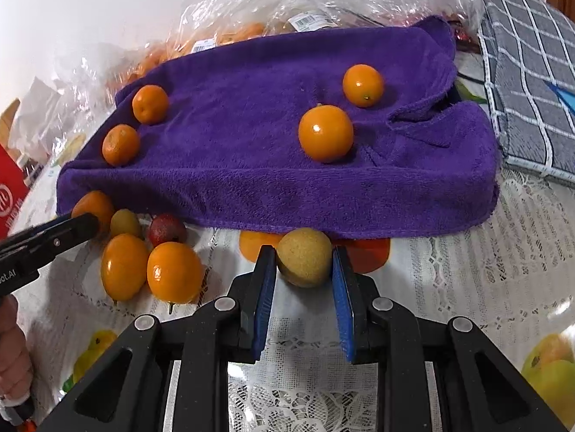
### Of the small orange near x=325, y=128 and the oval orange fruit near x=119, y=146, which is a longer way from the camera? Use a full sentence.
Comparing the oval orange fruit near x=119, y=146 and the small orange near x=325, y=128, the more distant object is the oval orange fruit.

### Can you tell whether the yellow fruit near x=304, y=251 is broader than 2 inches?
No

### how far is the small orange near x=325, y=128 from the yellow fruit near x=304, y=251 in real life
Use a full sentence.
As the crow flies, the yellow fruit near x=304, y=251 to the small orange near x=325, y=128 is 3 inches.

